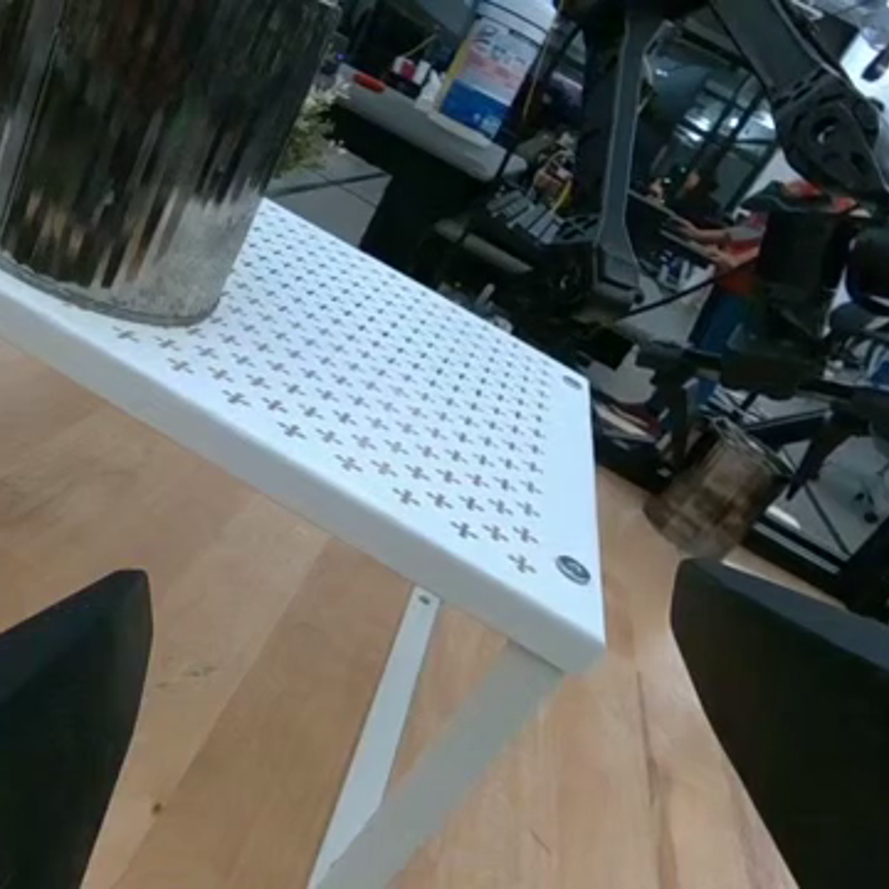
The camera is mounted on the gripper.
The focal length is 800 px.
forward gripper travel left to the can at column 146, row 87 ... 10.0 cm
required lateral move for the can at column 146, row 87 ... Left
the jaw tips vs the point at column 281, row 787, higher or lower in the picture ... Higher
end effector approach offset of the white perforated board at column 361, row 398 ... 12.8 cm
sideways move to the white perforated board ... Left 0.2 cm
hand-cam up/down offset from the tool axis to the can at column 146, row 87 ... Up 7.1 cm
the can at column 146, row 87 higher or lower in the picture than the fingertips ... Higher
